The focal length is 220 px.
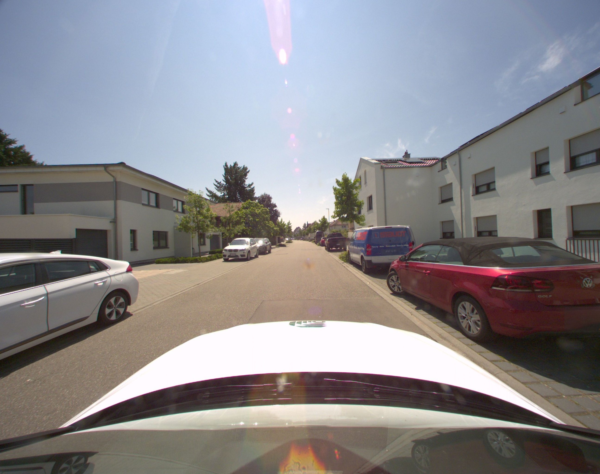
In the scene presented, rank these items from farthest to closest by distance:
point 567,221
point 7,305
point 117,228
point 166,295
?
point 117,228 → point 567,221 → point 166,295 → point 7,305

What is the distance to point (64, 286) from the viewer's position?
355cm

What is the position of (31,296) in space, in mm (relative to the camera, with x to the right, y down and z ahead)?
(-3774, 830, 3103)

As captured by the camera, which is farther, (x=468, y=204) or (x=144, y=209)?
(x=144, y=209)

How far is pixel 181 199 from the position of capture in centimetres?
2203

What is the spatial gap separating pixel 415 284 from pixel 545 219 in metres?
11.7

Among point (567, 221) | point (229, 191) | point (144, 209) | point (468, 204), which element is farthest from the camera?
point (229, 191)

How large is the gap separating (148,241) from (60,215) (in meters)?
5.72

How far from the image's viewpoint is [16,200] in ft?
47.4

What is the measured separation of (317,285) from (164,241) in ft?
58.2

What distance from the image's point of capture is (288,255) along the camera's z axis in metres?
20.1

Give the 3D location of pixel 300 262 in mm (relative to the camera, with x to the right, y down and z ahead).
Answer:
(-209, 1611, 13566)

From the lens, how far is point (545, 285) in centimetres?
261

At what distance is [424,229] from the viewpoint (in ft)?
64.5

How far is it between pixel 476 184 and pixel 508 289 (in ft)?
51.6

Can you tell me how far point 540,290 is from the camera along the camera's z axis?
8.57 ft

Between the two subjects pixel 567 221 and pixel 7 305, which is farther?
pixel 567 221

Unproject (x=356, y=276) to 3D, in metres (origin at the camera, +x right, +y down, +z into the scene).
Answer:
(1.99, 1.54, 8.48)

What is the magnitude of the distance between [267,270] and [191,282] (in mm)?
3346

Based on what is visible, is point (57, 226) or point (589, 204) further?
point (57, 226)

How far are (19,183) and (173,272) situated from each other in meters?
13.3

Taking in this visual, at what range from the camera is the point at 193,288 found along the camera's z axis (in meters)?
7.51

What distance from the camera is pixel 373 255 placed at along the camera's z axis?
864 centimetres
